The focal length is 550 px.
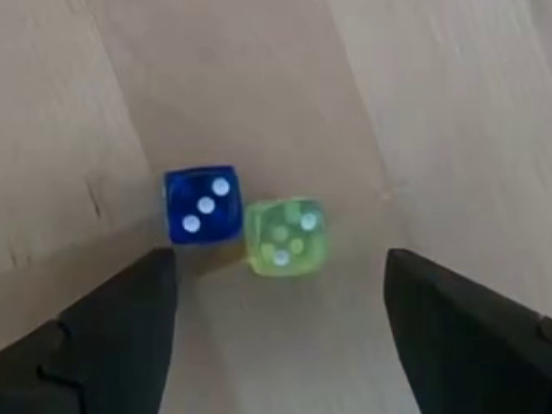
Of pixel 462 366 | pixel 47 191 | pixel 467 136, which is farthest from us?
pixel 467 136

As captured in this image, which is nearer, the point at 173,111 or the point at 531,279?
the point at 173,111

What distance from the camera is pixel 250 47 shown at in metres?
0.111

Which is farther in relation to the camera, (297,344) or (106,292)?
(297,344)

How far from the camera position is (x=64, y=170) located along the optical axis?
0.103 meters

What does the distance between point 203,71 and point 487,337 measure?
71 mm

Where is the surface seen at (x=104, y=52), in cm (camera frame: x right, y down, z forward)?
(-3.4, -3.0, 10.4)

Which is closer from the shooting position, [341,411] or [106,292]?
[106,292]

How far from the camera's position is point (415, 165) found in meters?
0.121

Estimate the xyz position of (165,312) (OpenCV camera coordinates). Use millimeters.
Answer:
(-19, 18, 94)

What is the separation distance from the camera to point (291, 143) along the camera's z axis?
4.49 inches

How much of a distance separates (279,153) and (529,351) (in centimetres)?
6.1

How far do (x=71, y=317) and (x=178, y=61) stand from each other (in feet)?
0.186

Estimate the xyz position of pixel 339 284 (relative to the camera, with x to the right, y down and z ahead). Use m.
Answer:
(0.013, 0.016, 0.118)

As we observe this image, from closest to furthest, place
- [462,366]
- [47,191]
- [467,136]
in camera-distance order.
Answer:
[462,366]
[47,191]
[467,136]

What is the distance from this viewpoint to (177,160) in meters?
0.108

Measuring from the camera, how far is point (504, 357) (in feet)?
0.233

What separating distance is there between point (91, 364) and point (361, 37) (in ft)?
0.283

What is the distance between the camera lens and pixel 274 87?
112 millimetres

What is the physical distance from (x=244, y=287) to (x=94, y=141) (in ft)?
0.139

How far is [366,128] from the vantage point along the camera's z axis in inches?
4.64

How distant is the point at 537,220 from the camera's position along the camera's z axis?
12.9 centimetres

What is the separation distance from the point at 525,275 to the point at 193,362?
0.077m
